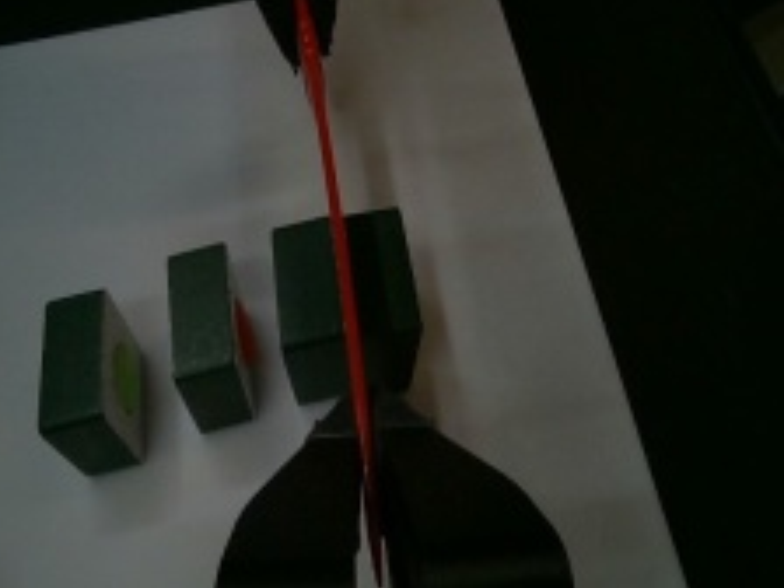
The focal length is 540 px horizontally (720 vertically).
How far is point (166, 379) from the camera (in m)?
0.185
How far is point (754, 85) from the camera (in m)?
0.213
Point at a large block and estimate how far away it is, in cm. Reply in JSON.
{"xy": [92, 369], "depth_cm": 15.4}
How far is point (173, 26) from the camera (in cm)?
24.7
